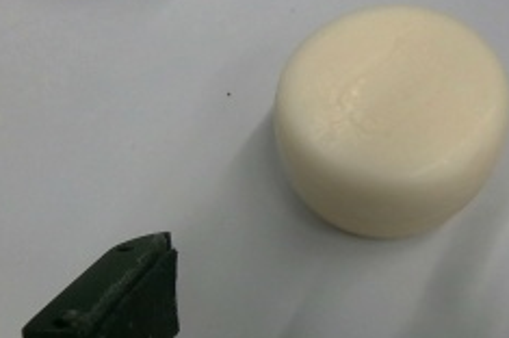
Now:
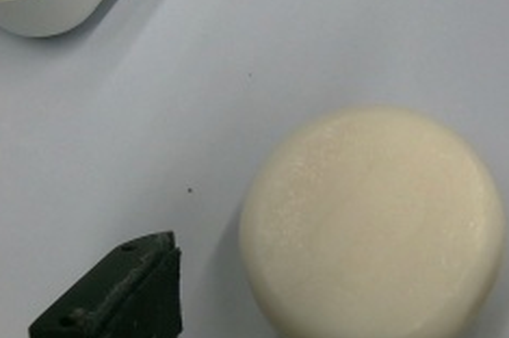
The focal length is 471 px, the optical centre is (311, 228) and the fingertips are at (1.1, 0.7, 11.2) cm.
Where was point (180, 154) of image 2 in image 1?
[223, 66]
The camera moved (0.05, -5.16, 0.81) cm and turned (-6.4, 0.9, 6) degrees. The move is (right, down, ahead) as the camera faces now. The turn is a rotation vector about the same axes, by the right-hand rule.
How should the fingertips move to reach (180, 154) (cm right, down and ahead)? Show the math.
In image 1: (223, 66)
Lens distortion: small
With the camera's turn undone = (223, 66) rotated by (6.4, -0.9, -6) degrees = (191, 15)
Parallax in y = 15 - 154 = -139 px
Pixels from centre = 15 - 228 = -213 px
Depth = (focal length * move down - pixels from centre * move ahead) / parallax = (471 * (-5.16) - (-213) * 0.81) / (-139) = (-2430.36 - (-172.53)) / (-139) = -2257.83 / (-139) = 16.2 cm
Right of the camera = (x - centre x) * depth / focal length = (180 - 311) * 16.2 / 471 = -4.5 cm
Down from the camera = (y - centre y) * depth / focal length = (154 - 228) * 16.2 / 471 = -2.5 cm
From the fingertips = (right, down, depth) - fingertips = (-4.5, -2.5, 16.2) - (1.1, 0.7, 11.2) = (-5.6, -3.2, 5.0) cm
Would closing now pinch that exact spot? no
